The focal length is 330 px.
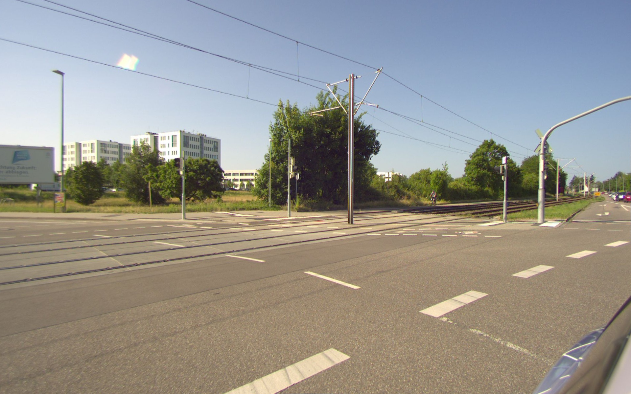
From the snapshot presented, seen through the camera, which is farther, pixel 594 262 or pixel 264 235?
pixel 264 235

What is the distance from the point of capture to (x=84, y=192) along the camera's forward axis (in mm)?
62077

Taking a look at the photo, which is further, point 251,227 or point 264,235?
point 251,227

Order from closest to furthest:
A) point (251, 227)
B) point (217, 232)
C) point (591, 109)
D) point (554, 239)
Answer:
point (554, 239) < point (217, 232) < point (251, 227) < point (591, 109)

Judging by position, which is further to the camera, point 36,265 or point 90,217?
point 90,217

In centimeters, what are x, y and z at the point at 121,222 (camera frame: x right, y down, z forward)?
(-944, 139, 1622)

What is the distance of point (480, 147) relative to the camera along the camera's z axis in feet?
215

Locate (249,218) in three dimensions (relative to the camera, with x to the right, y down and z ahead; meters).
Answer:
(-3.44, 1.33, 18.04)

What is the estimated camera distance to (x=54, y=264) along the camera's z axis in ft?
23.6

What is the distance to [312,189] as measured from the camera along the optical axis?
28594 millimetres

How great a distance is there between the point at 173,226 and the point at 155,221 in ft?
8.30

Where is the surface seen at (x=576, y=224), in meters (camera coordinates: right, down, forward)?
(12.50, 1.40, 15.39)

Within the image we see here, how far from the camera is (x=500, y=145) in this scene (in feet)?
208

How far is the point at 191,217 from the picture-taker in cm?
1773

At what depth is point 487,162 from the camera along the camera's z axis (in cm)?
5779

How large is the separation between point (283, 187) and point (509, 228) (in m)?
17.1

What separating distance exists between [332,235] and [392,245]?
286 cm

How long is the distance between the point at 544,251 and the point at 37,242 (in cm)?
1437

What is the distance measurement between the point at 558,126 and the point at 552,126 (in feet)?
0.81

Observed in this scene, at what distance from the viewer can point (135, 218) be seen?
17.7 metres

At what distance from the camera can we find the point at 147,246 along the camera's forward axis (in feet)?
31.6

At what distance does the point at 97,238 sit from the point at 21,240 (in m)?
2.09

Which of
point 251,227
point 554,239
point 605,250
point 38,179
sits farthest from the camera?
point 38,179
